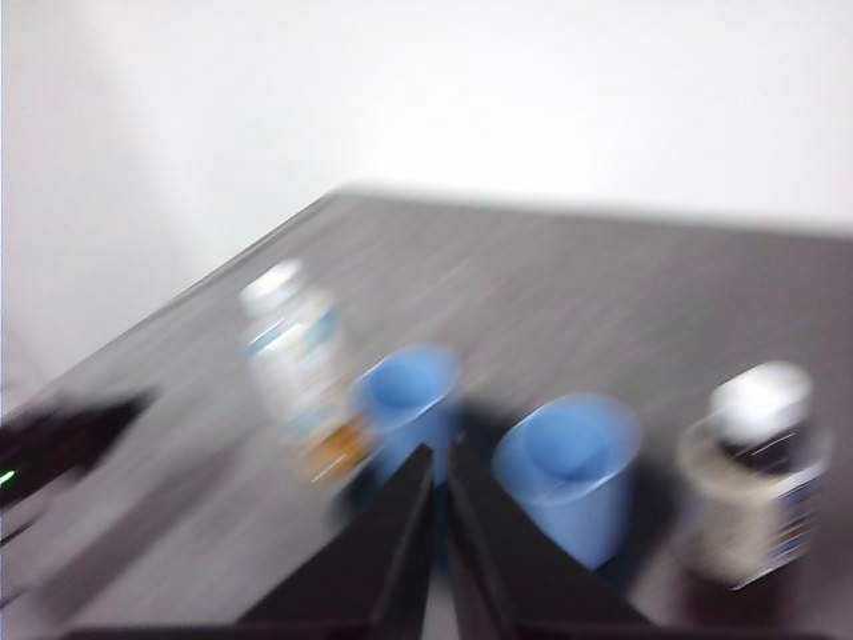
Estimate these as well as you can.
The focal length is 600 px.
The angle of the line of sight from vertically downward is 54 degrees.
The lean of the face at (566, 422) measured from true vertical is 15 degrees.
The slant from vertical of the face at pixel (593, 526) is 4 degrees.
